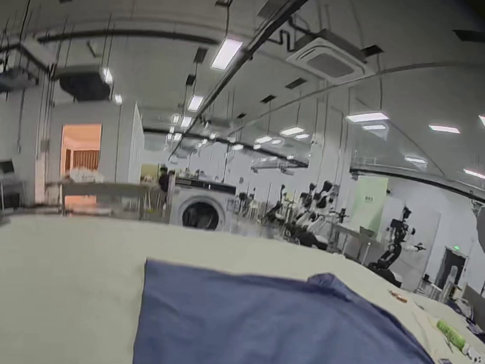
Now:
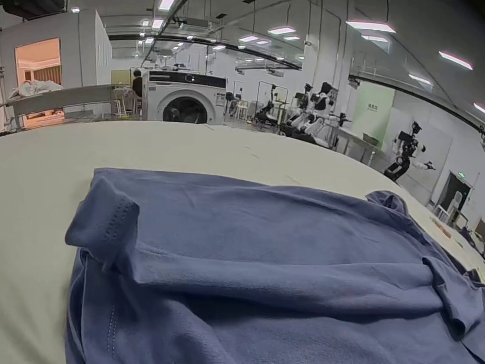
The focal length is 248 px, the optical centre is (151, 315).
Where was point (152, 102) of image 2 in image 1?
[175, 204]
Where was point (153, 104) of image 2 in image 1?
[176, 205]
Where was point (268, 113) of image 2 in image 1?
[277, 213]
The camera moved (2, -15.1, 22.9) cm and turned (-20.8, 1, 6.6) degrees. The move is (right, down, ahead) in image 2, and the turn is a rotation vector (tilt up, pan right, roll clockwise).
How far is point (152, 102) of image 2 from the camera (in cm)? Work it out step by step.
Match in image 1: (175, 204)
Lens distortion: too large to triangulate
Depth ≈ 137.1 cm
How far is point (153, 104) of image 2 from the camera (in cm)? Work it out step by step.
Match in image 1: (176, 205)
Lens distortion: too large to triangulate
Depth ≈ 138.1 cm
